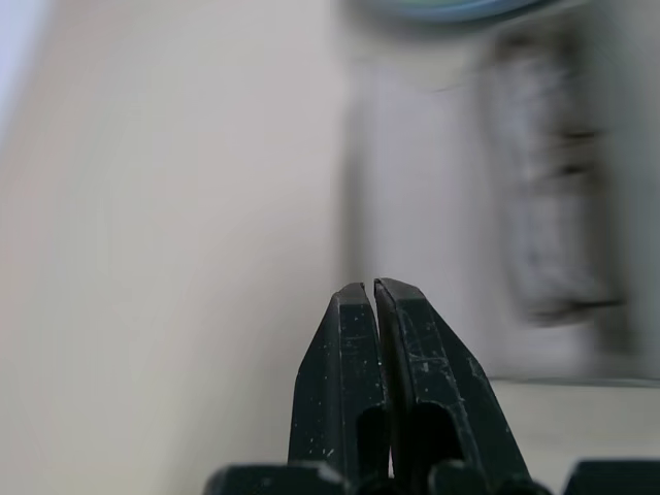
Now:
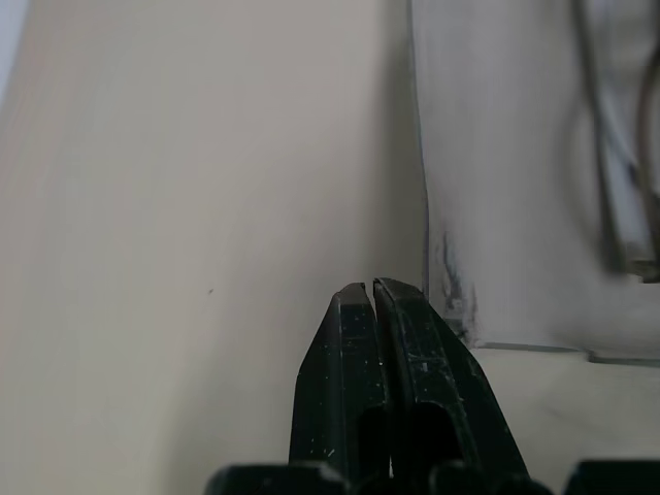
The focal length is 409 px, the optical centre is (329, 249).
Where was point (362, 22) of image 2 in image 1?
[355, 121]
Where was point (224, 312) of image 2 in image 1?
[239, 349]
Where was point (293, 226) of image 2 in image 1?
[301, 276]
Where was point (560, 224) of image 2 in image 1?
[505, 273]
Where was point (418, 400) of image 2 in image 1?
on the gripper
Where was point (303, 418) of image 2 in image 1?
on the gripper
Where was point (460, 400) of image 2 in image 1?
on the gripper
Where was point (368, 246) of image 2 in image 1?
hidden
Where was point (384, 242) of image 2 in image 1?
hidden
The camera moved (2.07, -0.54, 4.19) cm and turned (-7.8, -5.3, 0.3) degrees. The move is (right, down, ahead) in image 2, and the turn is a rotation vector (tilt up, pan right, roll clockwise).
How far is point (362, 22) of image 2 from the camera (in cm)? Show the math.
Match in image 1: (355, 121)
Lens distortion: small
Corrected for the turn = (355, 121) rotated by (7.8, 5.3, -0.3) degrees = (395, 55)
Shift in x = 395 - 362 = 33 px
Pixels from centre = 395 - 329 = 66 px
Depth = (focal length × move right - pixels from centre × move ahead) / shift = (409 × 2.07 - 66 × 4.19) / 33 = (846.63 - 276.54) / 33 = 570.09 / 33 = 17.3 cm
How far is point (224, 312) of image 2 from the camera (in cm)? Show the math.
Match in image 1: (239, 349)
Lens distortion: small
Corrected for the turn = (239, 349) rotated by (7.8, 5.3, -0.3) degrees = (280, 291)
Shift in x = 280 - 224 = 56 px
Pixels from centre = 280 - 329 = -49 px
Depth = (focal length × move right - pixels from centre × move ahead) / shift = (409 × 2.07 - (-49) × 4.19) / 56 = (846.63 - (-205.31)) / 56 = 1051.94 / 56 = 18.8 cm
